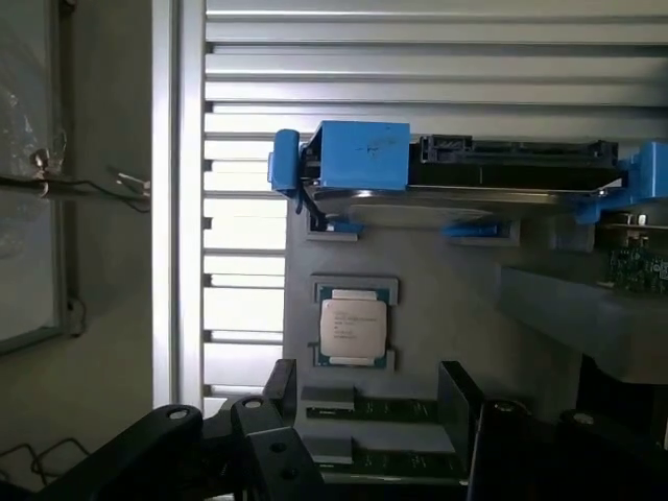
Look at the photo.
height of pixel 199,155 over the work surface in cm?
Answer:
0.0
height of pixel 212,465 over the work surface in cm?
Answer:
18.8
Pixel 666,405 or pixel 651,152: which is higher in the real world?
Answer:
pixel 651,152
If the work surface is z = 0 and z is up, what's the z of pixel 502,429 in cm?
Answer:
18.6
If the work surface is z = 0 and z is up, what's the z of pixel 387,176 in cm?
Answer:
15.9
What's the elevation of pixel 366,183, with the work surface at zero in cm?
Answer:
15.9
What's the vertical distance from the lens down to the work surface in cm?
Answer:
28.0
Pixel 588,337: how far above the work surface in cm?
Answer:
11.7
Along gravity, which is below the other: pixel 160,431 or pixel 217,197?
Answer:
pixel 217,197
